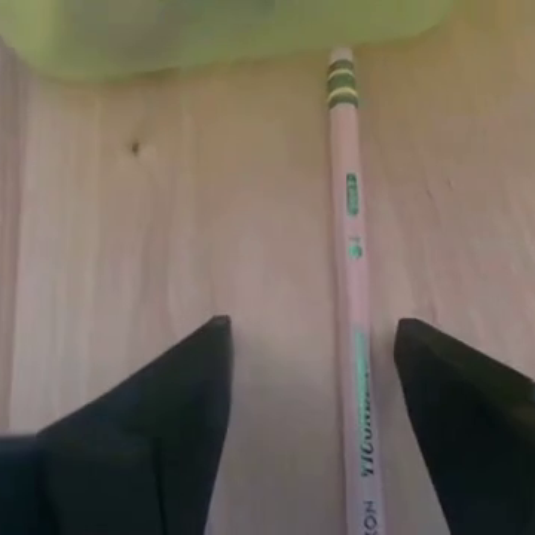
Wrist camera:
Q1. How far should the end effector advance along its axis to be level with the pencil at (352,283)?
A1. 0.007 meters

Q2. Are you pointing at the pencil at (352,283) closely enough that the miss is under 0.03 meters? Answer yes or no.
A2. yes

